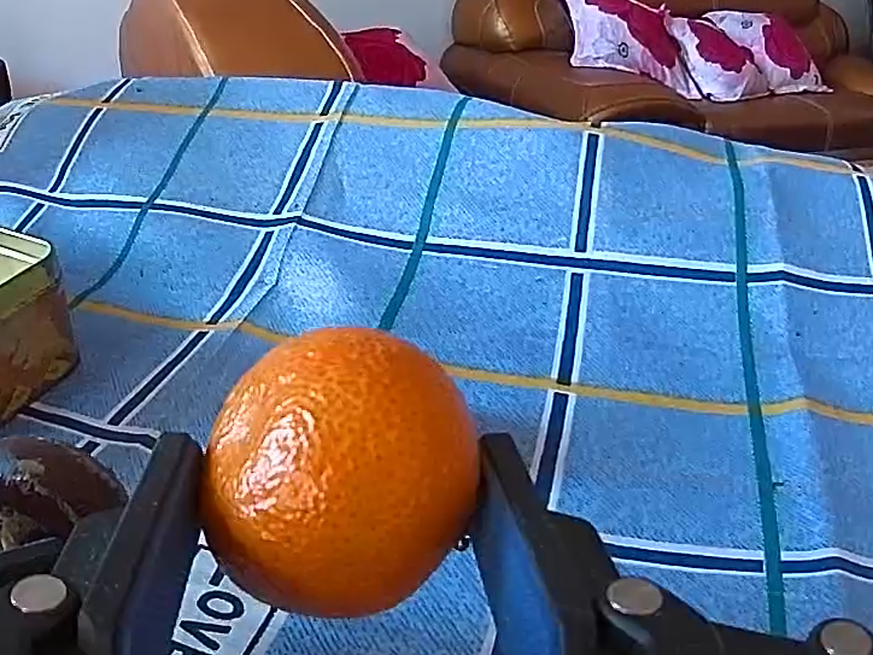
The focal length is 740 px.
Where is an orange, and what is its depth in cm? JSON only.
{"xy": [344, 462], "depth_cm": 9.6}
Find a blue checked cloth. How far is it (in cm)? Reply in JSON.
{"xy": [806, 408], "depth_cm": 24.0}
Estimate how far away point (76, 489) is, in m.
0.141
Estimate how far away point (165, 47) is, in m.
1.460
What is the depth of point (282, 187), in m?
0.396
